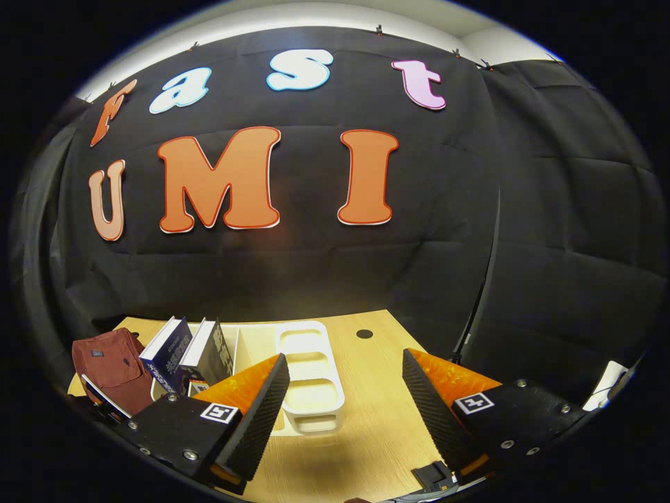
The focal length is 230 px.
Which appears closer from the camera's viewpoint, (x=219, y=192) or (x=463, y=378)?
(x=463, y=378)

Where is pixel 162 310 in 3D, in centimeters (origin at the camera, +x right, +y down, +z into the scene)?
(-63.2, 23.9, 61.5)

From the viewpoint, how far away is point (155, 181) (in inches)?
17.78

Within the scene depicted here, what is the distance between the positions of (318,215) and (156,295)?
0.644 m

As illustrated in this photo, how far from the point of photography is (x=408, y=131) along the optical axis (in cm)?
55.7

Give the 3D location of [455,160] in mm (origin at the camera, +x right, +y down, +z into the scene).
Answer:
(400, -348, 617)

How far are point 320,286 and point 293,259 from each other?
0.137 meters

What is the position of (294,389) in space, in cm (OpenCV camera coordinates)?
(-6.6, 25.4, 29.9)

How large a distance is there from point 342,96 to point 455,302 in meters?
0.921

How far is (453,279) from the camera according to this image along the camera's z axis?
0.758 m

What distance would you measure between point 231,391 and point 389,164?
0.642 m

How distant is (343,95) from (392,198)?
379 mm

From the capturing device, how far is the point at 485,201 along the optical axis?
68.0 cm

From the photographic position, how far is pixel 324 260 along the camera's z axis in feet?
2.170

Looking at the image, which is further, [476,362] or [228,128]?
[476,362]

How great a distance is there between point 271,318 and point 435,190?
72.1cm

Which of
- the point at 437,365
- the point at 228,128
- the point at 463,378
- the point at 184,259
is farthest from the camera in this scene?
the point at 184,259

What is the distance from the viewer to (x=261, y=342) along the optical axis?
437 mm

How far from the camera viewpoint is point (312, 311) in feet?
2.422

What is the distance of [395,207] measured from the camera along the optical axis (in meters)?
0.632

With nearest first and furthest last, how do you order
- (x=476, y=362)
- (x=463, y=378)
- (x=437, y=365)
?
(x=463, y=378), (x=437, y=365), (x=476, y=362)

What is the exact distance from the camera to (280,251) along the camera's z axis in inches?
24.33

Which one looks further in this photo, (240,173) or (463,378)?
(240,173)
